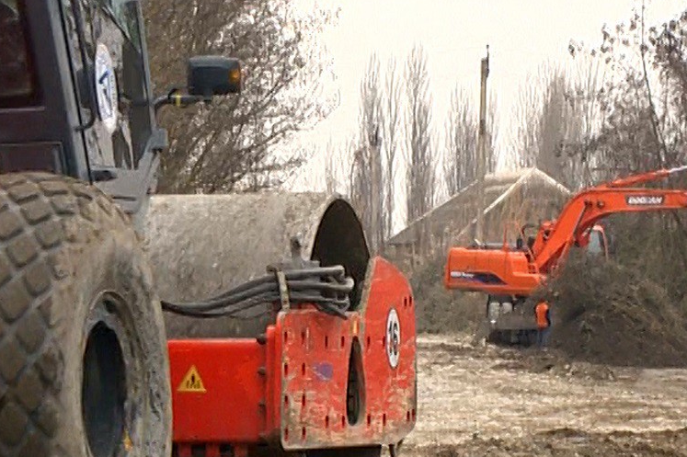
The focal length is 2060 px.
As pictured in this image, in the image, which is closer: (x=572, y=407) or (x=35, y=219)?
(x=35, y=219)

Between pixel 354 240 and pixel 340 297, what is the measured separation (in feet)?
3.13

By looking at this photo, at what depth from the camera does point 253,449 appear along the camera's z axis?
7.67 m

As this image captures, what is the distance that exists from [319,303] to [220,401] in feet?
2.95

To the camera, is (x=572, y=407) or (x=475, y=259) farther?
(x=475, y=259)

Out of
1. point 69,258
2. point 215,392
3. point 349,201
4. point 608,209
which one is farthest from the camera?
point 608,209

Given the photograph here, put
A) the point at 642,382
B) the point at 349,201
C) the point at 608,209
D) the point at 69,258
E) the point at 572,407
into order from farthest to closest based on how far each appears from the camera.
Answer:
the point at 608,209 > the point at 642,382 > the point at 572,407 > the point at 349,201 > the point at 69,258

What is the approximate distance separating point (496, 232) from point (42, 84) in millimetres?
58593

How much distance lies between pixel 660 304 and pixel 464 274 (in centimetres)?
337

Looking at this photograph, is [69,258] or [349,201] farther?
[349,201]

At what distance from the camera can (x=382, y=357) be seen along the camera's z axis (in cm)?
938

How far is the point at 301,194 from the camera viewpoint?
8.85 m

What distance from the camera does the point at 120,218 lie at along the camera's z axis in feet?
22.5

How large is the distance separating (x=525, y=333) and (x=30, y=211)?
2630cm

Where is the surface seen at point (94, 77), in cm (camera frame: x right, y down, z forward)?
(-94, -57, 773)

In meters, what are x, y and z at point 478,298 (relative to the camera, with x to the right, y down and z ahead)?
(2.97, 1.54, 45.66)

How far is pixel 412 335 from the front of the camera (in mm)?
10018

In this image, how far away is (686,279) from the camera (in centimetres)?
3671

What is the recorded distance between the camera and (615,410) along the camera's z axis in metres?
21.1

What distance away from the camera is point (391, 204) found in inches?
2995

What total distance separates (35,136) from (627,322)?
24.1 m

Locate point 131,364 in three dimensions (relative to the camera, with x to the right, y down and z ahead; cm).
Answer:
(-72, 47, 703)

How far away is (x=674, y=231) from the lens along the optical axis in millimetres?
37991
